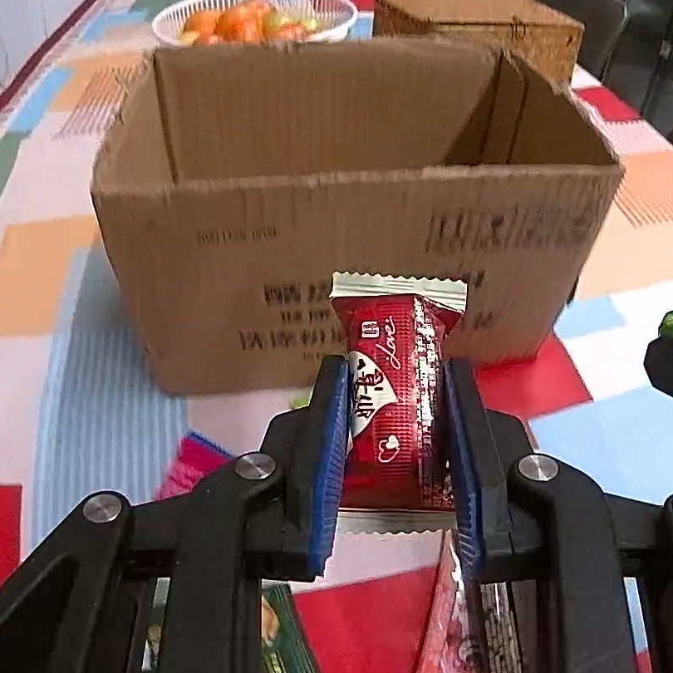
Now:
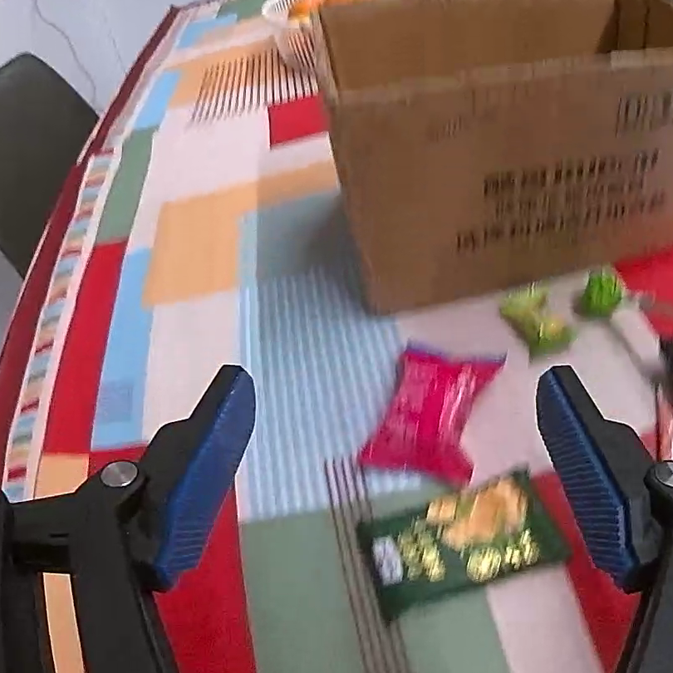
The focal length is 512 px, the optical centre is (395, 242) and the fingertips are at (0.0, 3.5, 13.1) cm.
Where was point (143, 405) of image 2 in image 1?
out of view
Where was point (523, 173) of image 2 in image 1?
[310, 284]
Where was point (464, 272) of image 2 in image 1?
[252, 369]
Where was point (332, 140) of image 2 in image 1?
[100, 222]
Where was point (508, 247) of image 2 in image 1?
[301, 352]
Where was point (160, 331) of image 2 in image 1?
out of view
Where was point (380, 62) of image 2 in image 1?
[215, 121]
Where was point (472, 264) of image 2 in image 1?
[260, 363]
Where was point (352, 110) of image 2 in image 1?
[113, 200]
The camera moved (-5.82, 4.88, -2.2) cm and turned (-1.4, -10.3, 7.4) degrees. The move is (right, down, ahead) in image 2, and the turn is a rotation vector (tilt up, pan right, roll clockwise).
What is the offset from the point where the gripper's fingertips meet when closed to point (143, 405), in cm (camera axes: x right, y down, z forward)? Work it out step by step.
Same point in image 1: out of view, so can't triangulate
Estimated depth: about 28.0 cm
Right of the camera: about -15.7 cm
Down from the camera: about 10.2 cm
From the fingertips = (right, down, depth) - fingertips = (-15.7, 10.2, 28.0) - (0.0, 3.5, 13.1) = (-15.7, 6.7, 14.9) cm
Would closing now pinch that exact spot? no
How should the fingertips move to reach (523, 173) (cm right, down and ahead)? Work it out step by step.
Same point in image 1: (310, 284)
Lens distortion: small
Without the rotation = (310, 284) rotated by (1.4, 10.3, -7.4) degrees = (408, 276)
Shift in x = 408 - 523 = -115 px
Pixels from centre = 408 - 395 = 13 px
Depth = (focal length * move right - pixels from centre * move ahead) / shift = (512 * (-5.82) - 13 * (-2.2)) / (-115) = (-2979.84 - (-28.6)) / (-115) = -2951.24 / (-115) = 25.7 cm
Right of the camera: about 6.6 cm
Down from the camera: about -3.6 cm
From the fingertips = (right, down, depth) - fingertips = (6.6, -3.6, 25.7) - (0.0, 3.5, 13.1) = (6.6, -7.1, 12.6) cm
Would closing now pinch that exact spot? no
